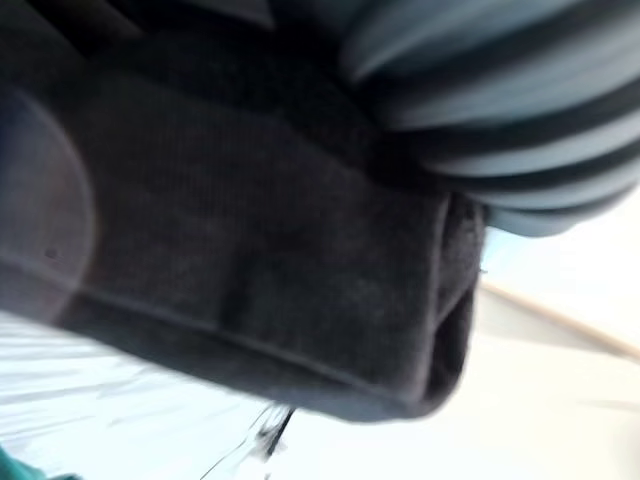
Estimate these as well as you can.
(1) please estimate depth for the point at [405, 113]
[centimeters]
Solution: That's 6.6 centimeters.
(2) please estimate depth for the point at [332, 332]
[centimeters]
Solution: Its depth is about 7.2 centimeters.
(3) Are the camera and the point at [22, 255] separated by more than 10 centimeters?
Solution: No.
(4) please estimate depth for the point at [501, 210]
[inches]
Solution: Approximately 3.3 inches.
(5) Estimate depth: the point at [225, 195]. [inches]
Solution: Its depth is about 2.7 inches.
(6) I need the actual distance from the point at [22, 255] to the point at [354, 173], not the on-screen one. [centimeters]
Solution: ~7.7 centimeters
